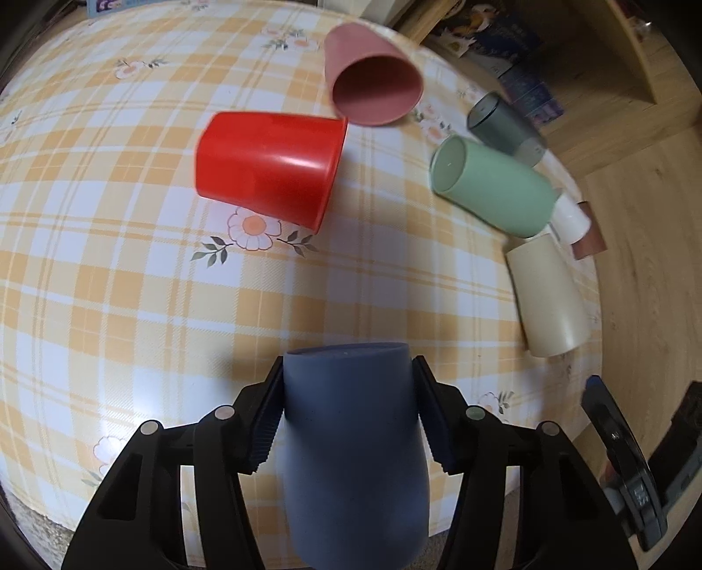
[request] Which one is deeper in the image, the checked-cloth table located at (132, 307) or the matte blue-grey plastic cup located at (356, 452)?
[reply] Probably the checked-cloth table.
[request] Could you estimate how far the spot at (409, 311) is from the camera? I need it in centimetres.
[reply] 17.7cm from the camera.
[request] What distance separates the spot at (436, 267) from the camera? I need it in centimetres.
[reply] Approximately 19.5cm.
[request] camera to the spot at (270, 278) distance pls
I need it in centimetres.
[reply] I'd estimate 14.4cm.
[request] Is it the case that the spot at (519, 184) is closer to the camera than the spot at (367, 440)?
[reply] Nope
